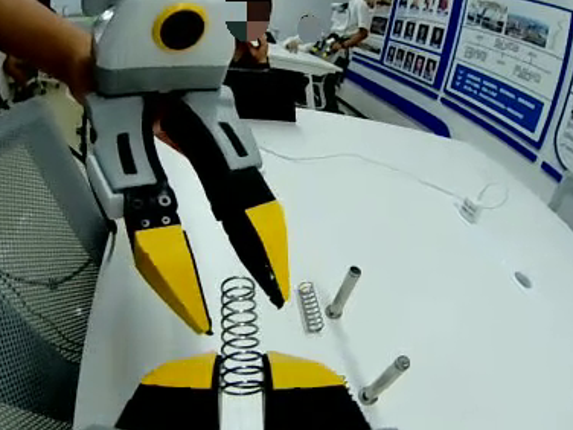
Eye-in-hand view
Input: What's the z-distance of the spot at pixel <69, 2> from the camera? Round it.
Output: Estimated at 117 in.
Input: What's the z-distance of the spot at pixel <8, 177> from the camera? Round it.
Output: Estimated at 8 in.
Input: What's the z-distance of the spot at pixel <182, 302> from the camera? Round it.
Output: Estimated at 5 in.
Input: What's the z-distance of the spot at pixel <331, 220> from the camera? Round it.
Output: Estimated at 17 in.
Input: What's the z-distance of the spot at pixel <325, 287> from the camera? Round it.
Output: Estimated at 13 in.
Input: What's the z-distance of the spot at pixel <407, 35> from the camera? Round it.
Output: Estimated at 117 in.
